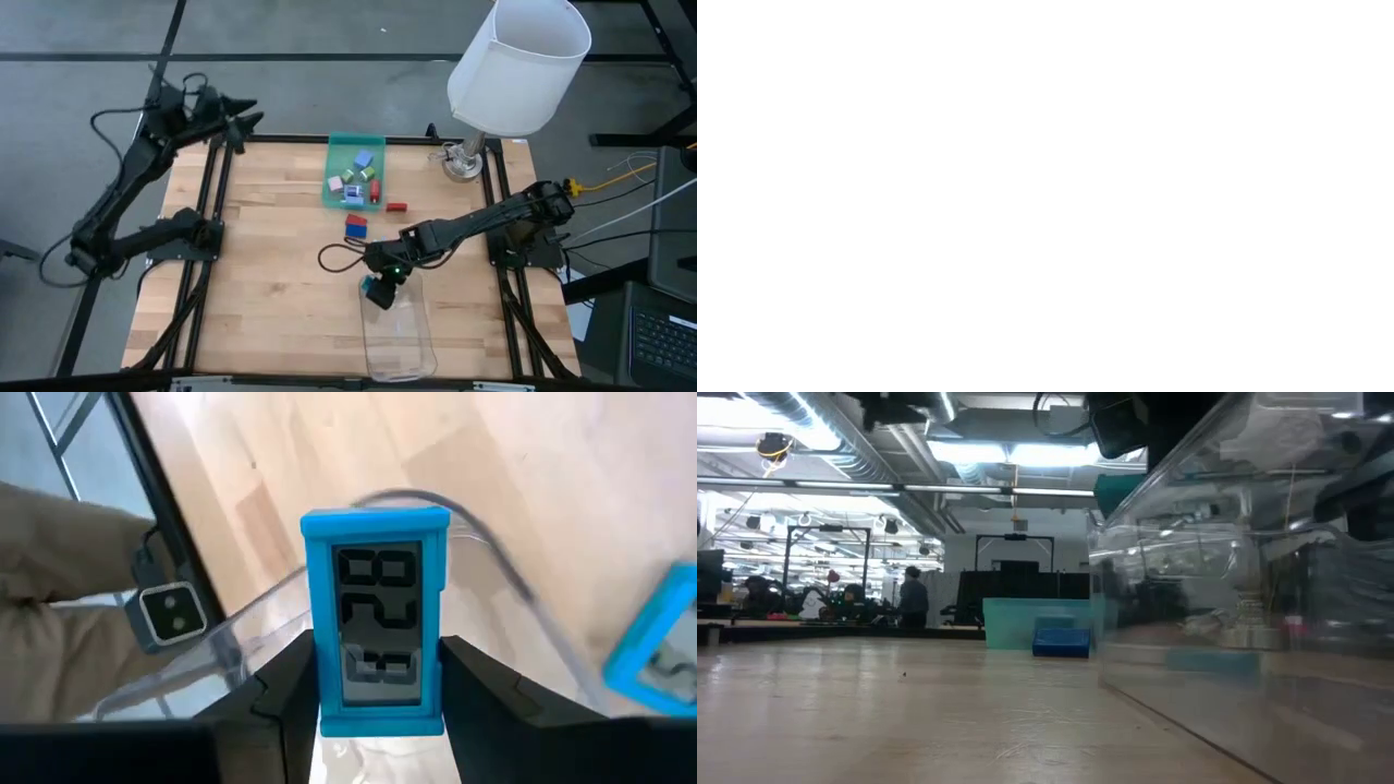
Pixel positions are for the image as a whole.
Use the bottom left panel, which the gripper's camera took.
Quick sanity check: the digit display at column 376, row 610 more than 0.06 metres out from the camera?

Yes.

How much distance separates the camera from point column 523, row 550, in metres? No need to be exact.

0.18 metres.

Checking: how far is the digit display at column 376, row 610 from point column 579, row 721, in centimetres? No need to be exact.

5 centimetres.

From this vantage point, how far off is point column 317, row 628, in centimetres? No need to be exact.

9 centimetres.

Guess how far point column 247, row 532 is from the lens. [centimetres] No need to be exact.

26 centimetres.

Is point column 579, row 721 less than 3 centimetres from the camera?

No.

